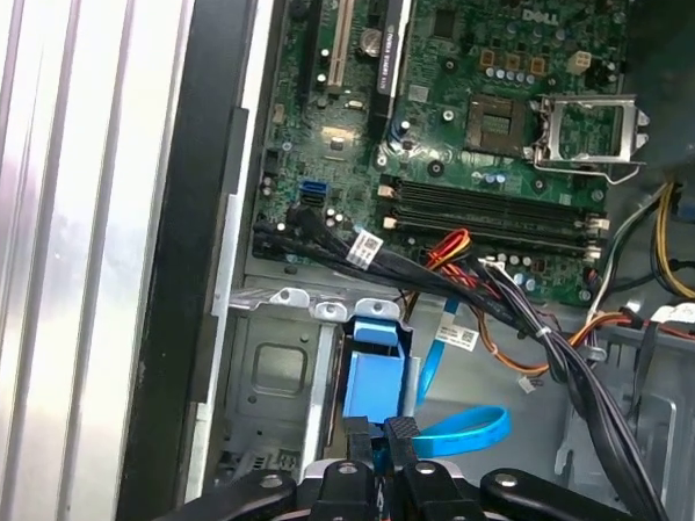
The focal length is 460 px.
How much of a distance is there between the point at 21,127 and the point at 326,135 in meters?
0.221

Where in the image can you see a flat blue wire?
[467, 428]

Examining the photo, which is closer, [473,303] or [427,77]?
[473,303]

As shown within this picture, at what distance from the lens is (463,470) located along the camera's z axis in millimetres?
337

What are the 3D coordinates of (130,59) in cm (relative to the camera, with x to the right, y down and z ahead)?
(-15.9, -14.7, 33.5)

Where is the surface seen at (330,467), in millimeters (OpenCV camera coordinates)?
(-4, 53, 117)

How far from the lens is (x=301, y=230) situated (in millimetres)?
280

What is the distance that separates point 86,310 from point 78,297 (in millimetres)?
11

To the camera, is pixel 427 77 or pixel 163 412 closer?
pixel 163 412

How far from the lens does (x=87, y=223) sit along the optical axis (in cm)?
33.1

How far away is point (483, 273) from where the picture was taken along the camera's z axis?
27.4 centimetres

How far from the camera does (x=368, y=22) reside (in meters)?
0.320

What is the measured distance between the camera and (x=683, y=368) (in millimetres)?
236

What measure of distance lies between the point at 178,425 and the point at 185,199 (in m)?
0.079

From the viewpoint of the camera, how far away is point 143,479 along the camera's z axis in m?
0.158

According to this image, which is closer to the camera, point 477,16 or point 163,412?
point 163,412

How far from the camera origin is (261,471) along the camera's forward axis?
0.358 feet

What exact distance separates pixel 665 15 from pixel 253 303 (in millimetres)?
329
